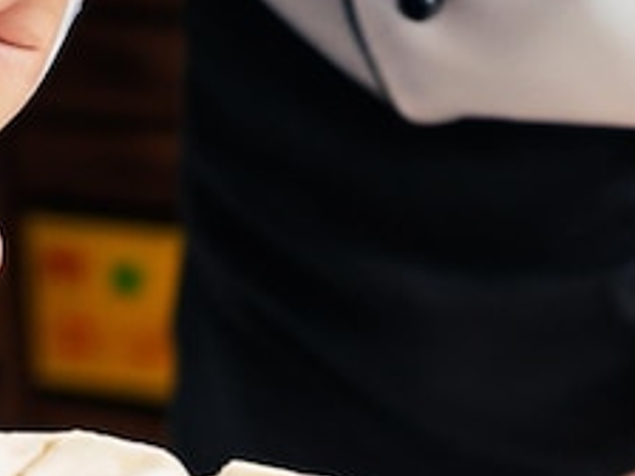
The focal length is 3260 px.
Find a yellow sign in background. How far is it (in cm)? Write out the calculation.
Position in the image: (100, 304)
Opposite edges: (77, 216), (126, 398)
Size in the image = √((126 − 77)² + (398 − 216)²) = 188 px
True size ≈ 9.9 cm
Distance = focal length × true size / size in the image = 3260 × 9.9 / 188 = 171.7 cm
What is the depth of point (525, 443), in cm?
96.5
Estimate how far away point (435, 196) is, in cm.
93.8
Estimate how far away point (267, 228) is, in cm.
98.2
